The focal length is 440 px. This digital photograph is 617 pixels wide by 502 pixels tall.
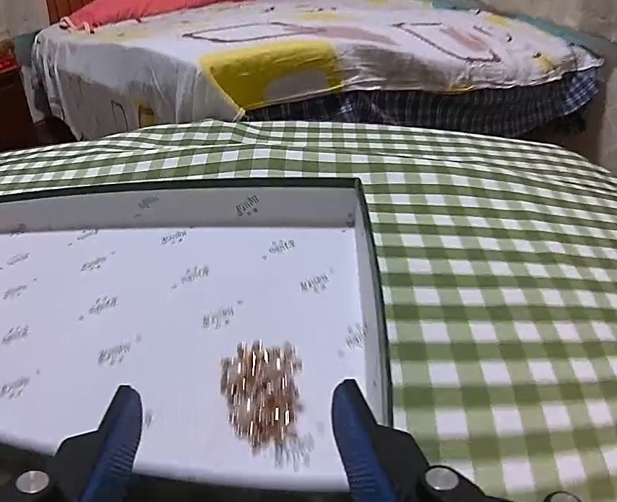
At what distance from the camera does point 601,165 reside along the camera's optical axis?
138.8cm

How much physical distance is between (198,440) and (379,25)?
97.4 cm

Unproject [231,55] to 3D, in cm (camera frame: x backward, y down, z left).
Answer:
(-55.8, -26.9, 9.6)

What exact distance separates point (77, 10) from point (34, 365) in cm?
247.5

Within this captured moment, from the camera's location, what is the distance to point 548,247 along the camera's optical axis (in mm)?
294

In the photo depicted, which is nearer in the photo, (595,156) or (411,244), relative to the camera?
(411,244)

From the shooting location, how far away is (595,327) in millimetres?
227

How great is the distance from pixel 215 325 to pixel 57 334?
0.308 ft

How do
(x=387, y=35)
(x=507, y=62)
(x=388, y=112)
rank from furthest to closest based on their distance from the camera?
(x=507, y=62) → (x=387, y=35) → (x=388, y=112)

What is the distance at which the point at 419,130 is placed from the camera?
536mm

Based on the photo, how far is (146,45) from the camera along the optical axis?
26.62 inches

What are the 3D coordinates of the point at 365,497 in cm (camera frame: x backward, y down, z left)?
(-8.5, 5.3, -1.4)

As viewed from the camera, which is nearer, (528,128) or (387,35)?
(387,35)

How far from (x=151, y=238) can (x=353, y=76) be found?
18.88 inches

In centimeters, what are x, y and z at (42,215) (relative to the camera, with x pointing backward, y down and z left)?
(-30.7, -3.2, 21.1)

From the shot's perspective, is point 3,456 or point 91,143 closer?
point 3,456

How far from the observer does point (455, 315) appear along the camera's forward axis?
0.778 feet

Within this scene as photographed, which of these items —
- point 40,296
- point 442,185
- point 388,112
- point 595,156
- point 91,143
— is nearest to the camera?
point 40,296

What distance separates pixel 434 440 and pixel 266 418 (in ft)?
0.244

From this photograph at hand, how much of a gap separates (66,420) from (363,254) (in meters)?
0.181

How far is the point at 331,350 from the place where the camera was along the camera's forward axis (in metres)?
0.215

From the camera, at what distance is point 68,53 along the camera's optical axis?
1243mm

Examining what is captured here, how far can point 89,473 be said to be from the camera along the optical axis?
71 millimetres
